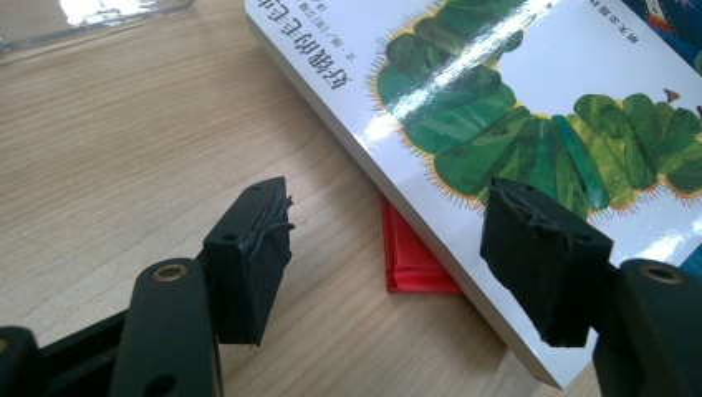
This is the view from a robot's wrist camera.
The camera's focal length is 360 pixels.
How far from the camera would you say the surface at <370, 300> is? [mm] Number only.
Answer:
134
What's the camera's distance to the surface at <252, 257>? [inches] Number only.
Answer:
2.8
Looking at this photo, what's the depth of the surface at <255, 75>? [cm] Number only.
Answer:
15.8
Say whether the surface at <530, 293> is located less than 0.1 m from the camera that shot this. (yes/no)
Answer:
yes
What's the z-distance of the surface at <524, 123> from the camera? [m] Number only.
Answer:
0.133
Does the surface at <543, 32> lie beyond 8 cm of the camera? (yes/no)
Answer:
yes
